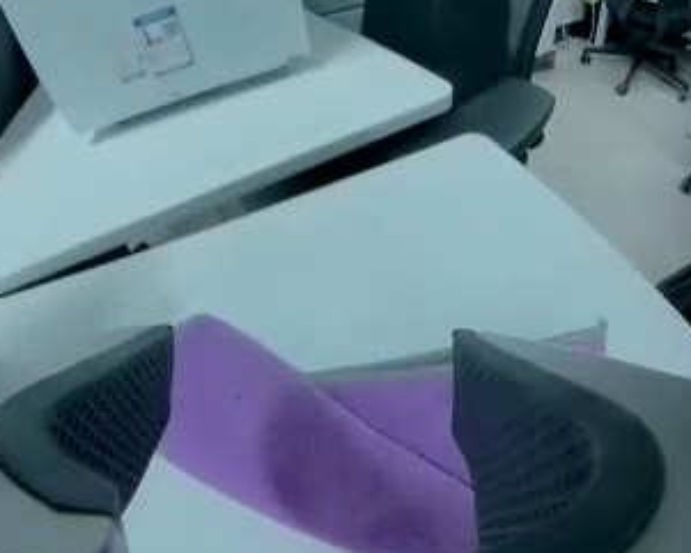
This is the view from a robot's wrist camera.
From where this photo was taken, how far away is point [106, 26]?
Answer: 27.3 centimeters
